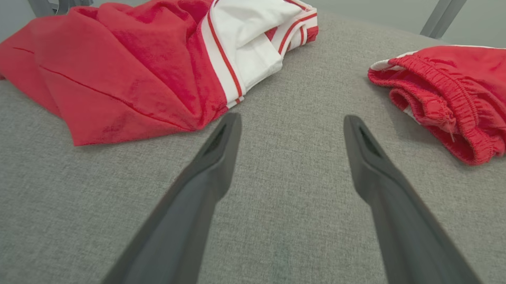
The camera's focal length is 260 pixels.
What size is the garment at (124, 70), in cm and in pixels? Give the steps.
Real span ≈ 25.7 cm
Endpoints: (19, 89), (315, 36)
Span in pixels = √((315 − 19)² + (89 − 36)²) = 301 px
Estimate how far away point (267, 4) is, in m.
0.23
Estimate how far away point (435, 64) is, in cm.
22.5
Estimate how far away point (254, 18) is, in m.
0.22
